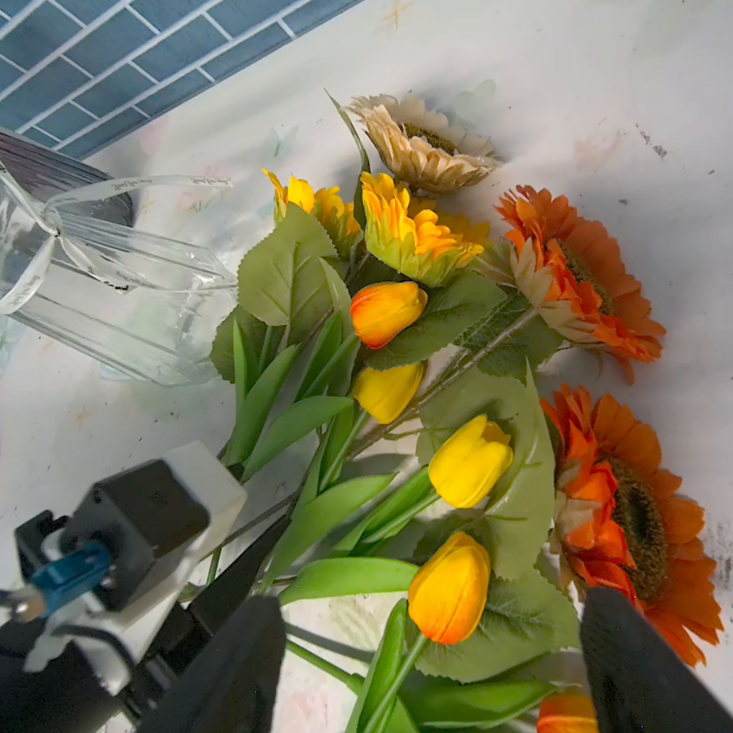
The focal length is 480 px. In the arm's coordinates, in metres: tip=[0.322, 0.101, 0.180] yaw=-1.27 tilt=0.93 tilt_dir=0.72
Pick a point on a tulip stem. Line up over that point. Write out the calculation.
Tulip stem: at (471, 361)
Where the gripper would land: (566, 572)
Error right in the image: about -0.050 m
Error up in the image: about 0.097 m
Image right, in the arm's axes = (cos(yaw), sin(yaw)) = (cos(-1.27), sin(-1.27)) = (0.296, -0.955)
Image up, in the arm's axes = (-sin(yaw), cos(yaw)) = (0.955, 0.296)
Move = error right * image right + error up * image up = -0.050 * (0.296, -0.955) + 0.097 * (0.955, 0.296) = (0.078, 0.076) m
Target = tip + move = (0.322, 0.101) + (0.078, 0.076) = (0.400, 0.177) m
Length of the move = sqrt(0.078^2 + 0.076^2) = 0.109 m
Lined up already (within 0.02 m)? 0.109 >= 0.02, so no
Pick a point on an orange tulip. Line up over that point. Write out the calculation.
Orange tulip: at (390, 305)
Where the gripper would land: (566, 572)
Error right in the image: about -0.082 m
Error up in the image: about 0.123 m
Image right, in the arm's axes = (cos(yaw), sin(yaw)) = (cos(-1.27), sin(-1.27)) = (0.296, -0.955)
Image up, in the arm's axes = (-sin(yaw), cos(yaw)) = (0.955, 0.296)
Move = error right * image right + error up * image up = -0.082 * (0.296, -0.955) + 0.123 * (0.955, 0.296) = (0.093, 0.115) m
Target = tip + move = (0.322, 0.101) + (0.093, 0.115) = (0.415, 0.216) m
Length of the move = sqrt(0.093^2 + 0.115^2) = 0.148 m
Lined up already (within 0.02 m)? 0.148 >= 0.02, so no
